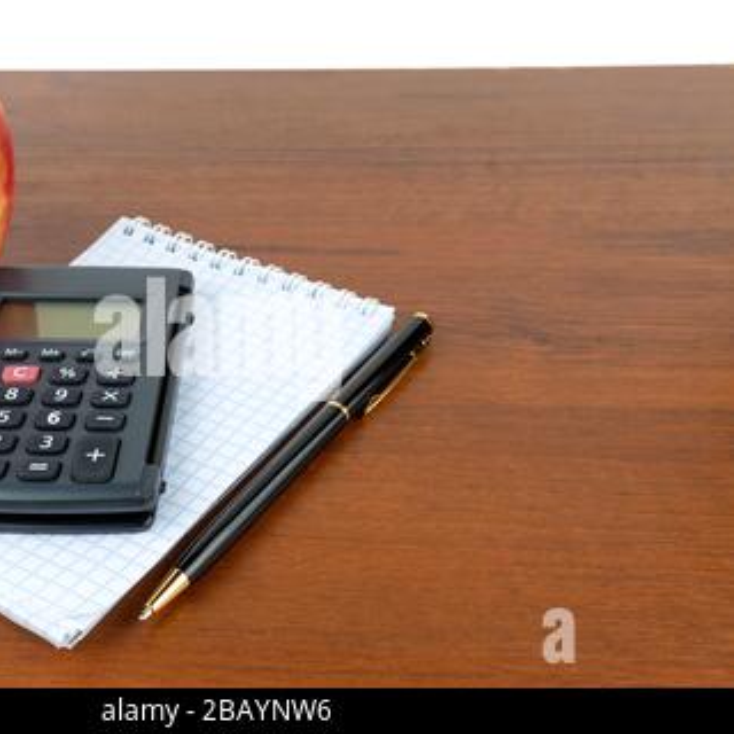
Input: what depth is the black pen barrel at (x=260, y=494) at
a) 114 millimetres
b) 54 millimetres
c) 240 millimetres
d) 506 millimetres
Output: d)
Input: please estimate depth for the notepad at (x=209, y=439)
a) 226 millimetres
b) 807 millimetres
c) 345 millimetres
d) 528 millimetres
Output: d)
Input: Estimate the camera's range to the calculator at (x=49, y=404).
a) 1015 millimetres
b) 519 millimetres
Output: b)
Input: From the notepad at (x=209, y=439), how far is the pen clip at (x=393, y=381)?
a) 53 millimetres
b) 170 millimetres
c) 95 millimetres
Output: a)
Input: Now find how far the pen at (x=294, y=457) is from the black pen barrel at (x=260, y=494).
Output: 17 millimetres
